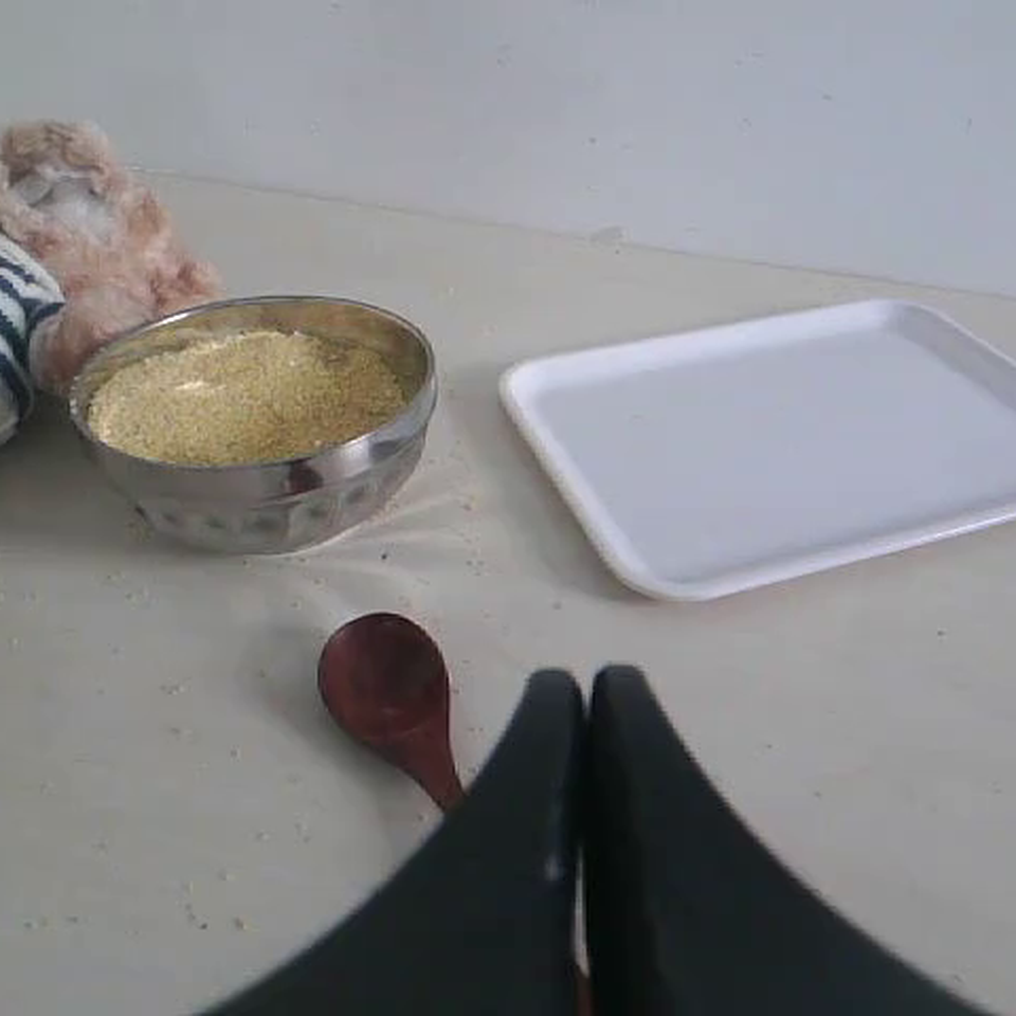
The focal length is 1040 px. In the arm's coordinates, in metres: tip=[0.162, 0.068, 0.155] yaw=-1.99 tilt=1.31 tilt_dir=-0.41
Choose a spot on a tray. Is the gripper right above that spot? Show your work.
Tray: pixel (729, 460)
Spot straight below the gripper: below the picture
Offset right in the picture ≈ 0.063 m
Offset up in the picture ≈ 0.316 m
Picture right, in the arm's axes = (cos(yaw), sin(yaw)) = (cos(-1.99), sin(-1.99)) = (-0.407, -0.913)
Picture up, in the arm's axes = (-sin(yaw), cos(yaw)) = (0.913, -0.407)
Move = offset right * picture right + offset up * picture up = 0.063 * (-0.407, -0.913) + 0.316 * (0.913, -0.407) = (0.263, -0.186) m
Goal = tip + move = (0.162, 0.068) + (0.263, -0.186) = (0.425, -0.118) m
Distance to move = sqrt(0.263^2 + (-0.186)^2) = 0.322 m
Lined up (within 0.02 m)? 0.322 >= 0.02, so no
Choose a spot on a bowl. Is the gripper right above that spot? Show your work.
Bowl: pixel (286, 506)
Spot straight below the gripper: below the picture
Offset right in the picture ≈ -0.110 m
Offset up in the picture ≈ 0.217 m
Picture right, in the arm's axes = (cos(yaw), sin(yaw)) = (cos(-1.99), sin(-1.99)) = (-0.407, -0.913)
Picture up, in the arm's axes = (-sin(yaw), cos(yaw)) = (0.913, -0.407)
Move = offset right * picture right + offset up * picture up = -0.110 * (-0.407, -0.913) + 0.217 * (0.913, -0.407) = (0.243, 0.012) m
Goal = tip + move = (0.162, 0.068) + (0.243, 0.012) = (0.405, 0.080) m
Distance to move = sqrt(0.243^2 + 0.012^2) = 0.243 m
Lined up (within 0.02 m)? 0.243 >= 0.02, so no
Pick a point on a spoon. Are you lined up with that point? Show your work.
Spoon: pixel (379, 667)
Spot straight below the gripper: below the picture
Offset right in the picture ≈ -0.073 m
Offset up in the picture ≈ 0.174 m
Picture right, in the arm's axes = (cos(yaw), sin(yaw)) = (cos(-1.99), sin(-1.99)) = (-0.407, -0.913)
Picture up, in the arm's axes = (-sin(yaw), cos(yaw)) = (0.913, -0.407)
Move = offset right * picture right + offset up * picture up = -0.073 * (-0.407, -0.913) + 0.174 * (0.913, -0.407) = (0.189, -0.004) m
Goal = tip + move = (0.162, 0.068) + (0.189, -0.004) = (0.351, 0.064) m
Distance to move = sqrt(0.189^2 + (-0.004)^2) = 0.189 m
Lined up (within 0.02 m)? 0.189 >= 0.02, so no
